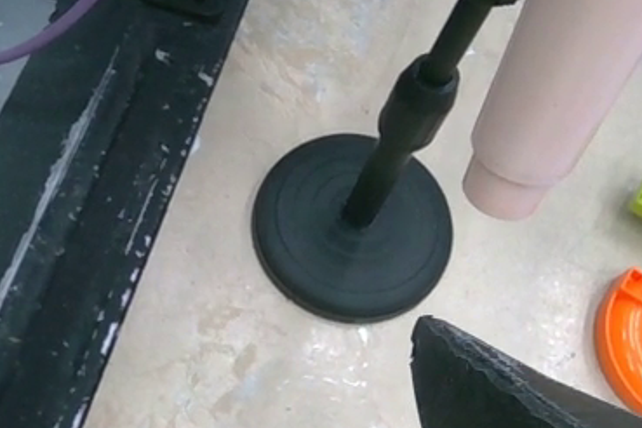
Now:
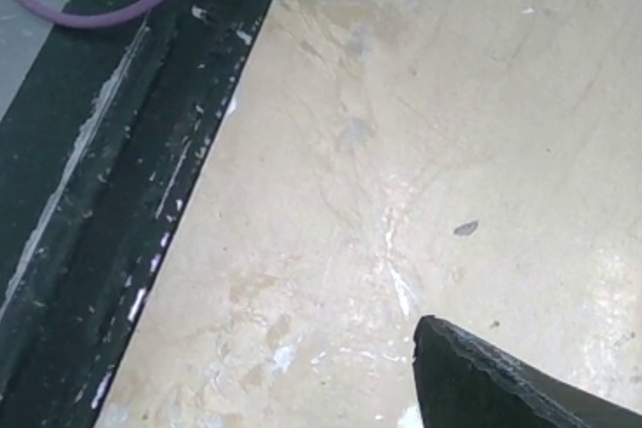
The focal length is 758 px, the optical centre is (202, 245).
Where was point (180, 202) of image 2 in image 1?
[148, 238]
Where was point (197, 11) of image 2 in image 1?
[160, 54]
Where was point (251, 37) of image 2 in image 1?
[212, 79]
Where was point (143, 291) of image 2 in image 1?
[115, 325]
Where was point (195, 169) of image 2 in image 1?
[162, 206]
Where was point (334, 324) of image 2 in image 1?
[298, 352]
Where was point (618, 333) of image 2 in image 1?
[560, 353]
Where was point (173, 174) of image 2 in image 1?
[141, 212]
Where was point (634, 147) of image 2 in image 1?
[569, 179]
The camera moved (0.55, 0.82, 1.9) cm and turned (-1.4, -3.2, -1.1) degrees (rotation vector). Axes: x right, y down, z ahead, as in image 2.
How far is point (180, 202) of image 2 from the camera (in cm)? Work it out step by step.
Match in image 1: (148, 238)
Lens distortion: small
Corrected for the turn = (148, 238) rotated by (1.4, 3.2, 1.1) degrees = (191, 219)
Parallax in y = 219 - 202 = 17 px
Pixels from centre = 219 - 245 = -26 px
Depth = (focal length · move down - pixels from centre · move ahead) / parallax = (758 · 0.82 - (-26) · 1.9) / 17 = (621.56 - (-49.4)) / 17 = 670.96 / 17 = 39.5 cm
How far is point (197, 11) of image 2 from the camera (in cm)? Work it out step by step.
Match in image 1: (160, 54)
Lens distortion: small
Corrected for the turn = (160, 54) rotated by (1.4, 3.2, 1.1) degrees = (206, 34)
Parallax in y = 34 - 11 = 23 px
Pixels from centre = 34 - 245 = -211 px
Depth = (focal length · move down - pixels from centre · move ahead) / parallax = (758 · 0.82 - (-211) · 1.9) / 23 = (621.56 - (-400.9)) / 23 = 1022.46 / 23 = 44.5 cm
